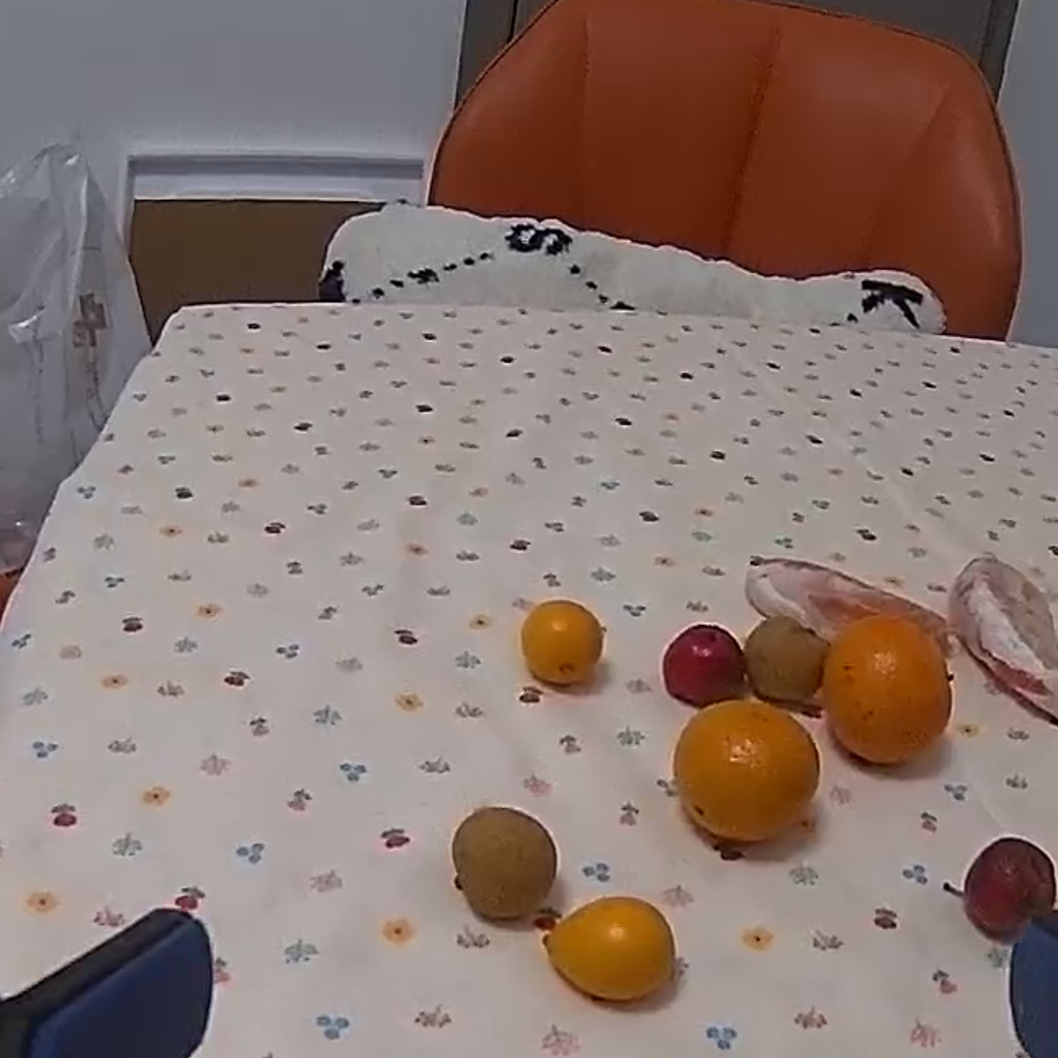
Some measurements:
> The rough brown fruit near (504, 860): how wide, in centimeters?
About 2.5 centimeters.
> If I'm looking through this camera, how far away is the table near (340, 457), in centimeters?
About 47.7 centimeters.
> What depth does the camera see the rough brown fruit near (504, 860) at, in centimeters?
About 28.8 centimeters.
